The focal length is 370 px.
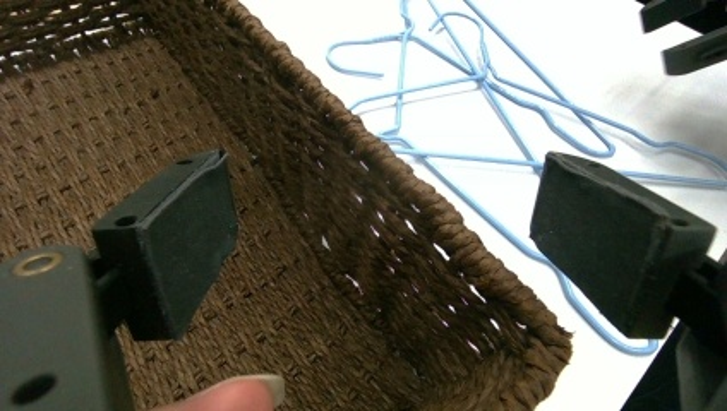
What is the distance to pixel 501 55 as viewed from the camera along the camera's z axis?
38.1 centimetres

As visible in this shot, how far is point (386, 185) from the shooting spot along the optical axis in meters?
0.130

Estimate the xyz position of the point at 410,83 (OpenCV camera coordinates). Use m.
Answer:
(0.043, -0.112, 0.339)

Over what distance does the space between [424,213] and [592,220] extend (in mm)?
50

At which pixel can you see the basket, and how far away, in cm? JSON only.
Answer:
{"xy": [412, 232], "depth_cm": 13.3}

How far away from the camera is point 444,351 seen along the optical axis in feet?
0.518

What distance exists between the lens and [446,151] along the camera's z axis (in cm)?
29.6

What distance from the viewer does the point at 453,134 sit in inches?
12.13

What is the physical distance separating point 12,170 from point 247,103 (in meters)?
0.161

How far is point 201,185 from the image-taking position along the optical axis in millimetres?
82

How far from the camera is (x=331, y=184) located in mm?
170

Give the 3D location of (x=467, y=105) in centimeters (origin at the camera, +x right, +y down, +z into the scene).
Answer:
(9.2, -9.0, 33.1)

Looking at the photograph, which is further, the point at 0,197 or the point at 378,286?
the point at 0,197

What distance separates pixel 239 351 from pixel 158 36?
10.87 inches

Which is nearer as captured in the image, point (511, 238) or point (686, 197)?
point (511, 238)

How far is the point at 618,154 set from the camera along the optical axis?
321mm

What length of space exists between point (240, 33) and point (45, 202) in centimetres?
17.0

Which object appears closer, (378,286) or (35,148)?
(378,286)
